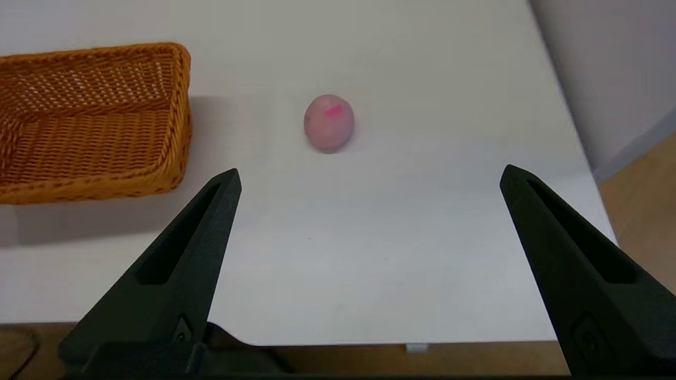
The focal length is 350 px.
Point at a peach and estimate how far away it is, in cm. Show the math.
Pixel: (328, 123)
Edges: (309, 142), (348, 103)
Size in pixels = sqrt((348 - 309)^2 + (142 - 103)^2) = 55 px
Actual size ≈ 7.4 cm
Distance = focal length * actual size / size in pixels = 350 * 7.4 / 55 = 47.1 cm
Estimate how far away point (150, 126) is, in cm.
46.1
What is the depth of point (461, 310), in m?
0.368
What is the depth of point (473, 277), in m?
0.385
